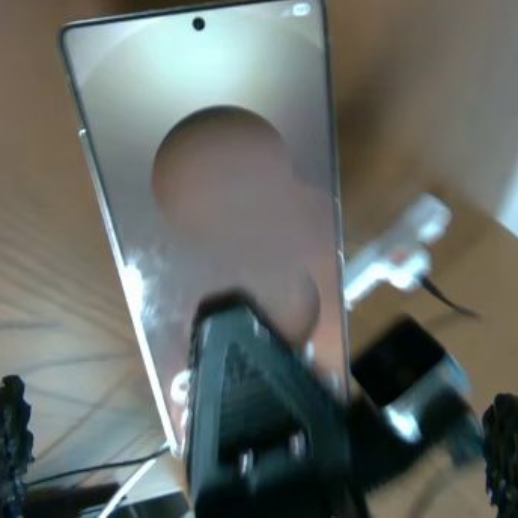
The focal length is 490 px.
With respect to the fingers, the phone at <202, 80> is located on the left.
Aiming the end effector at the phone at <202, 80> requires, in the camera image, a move up.
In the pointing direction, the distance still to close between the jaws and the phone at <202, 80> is 7 cm.
